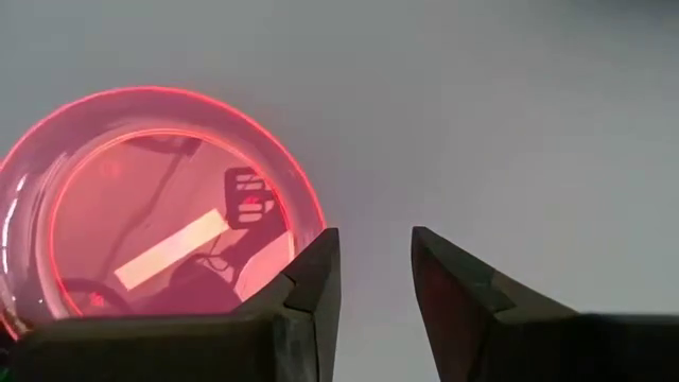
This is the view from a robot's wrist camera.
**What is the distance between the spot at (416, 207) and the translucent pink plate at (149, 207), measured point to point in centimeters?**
~13.6 cm

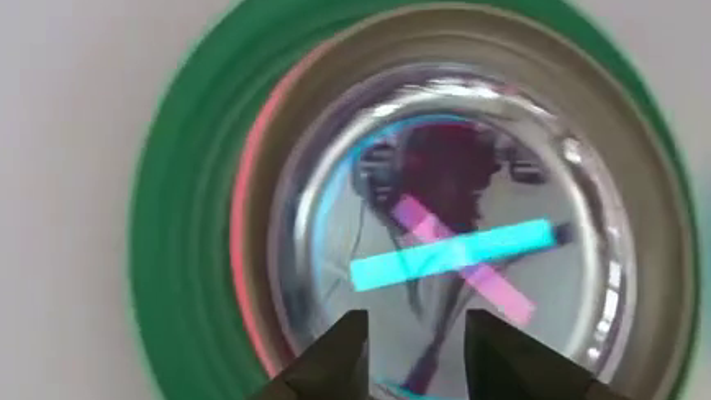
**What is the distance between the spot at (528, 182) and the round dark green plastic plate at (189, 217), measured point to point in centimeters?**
~14.1 cm

